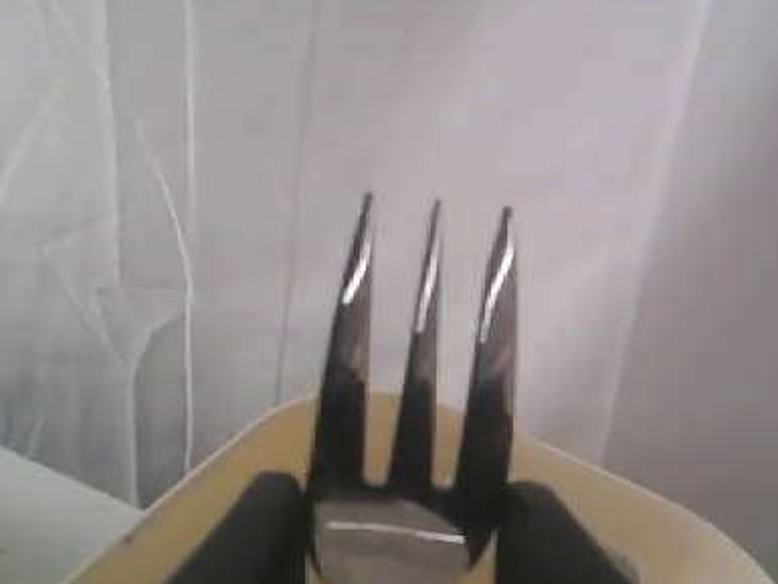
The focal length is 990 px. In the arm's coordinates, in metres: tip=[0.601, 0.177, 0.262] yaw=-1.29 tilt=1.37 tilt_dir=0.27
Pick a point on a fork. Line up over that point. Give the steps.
Fork: pixel (397, 540)
Going straight down, the gripper lands at: (397, 542)
Error right in the picture ≈ -0.001 m
Error up in the picture ≈ -0.006 m
Picture right, in the arm's axes = (cos(yaw), sin(yaw)) = (cos(-1.29), sin(-1.29)) = (0.277, -0.961)
Picture up, in the arm's axes = (-sin(yaw), cos(yaw)) = (0.961, 0.277)
Move = error right · picture right + error up · picture up = -0.001 · (0.277, -0.961) + (-0.006) · (0.961, 0.277) = (-0.006, -0.001) m
Goal = tip + move = (0.601, 0.177) + (-0.006, -0.001) = (0.595, 0.176) m
Distance to move = √((-0.006)² + (-0.001)²) = 0.006 m
Lined up already (within 0.02 m)? 0.006 < 0.02, so yes
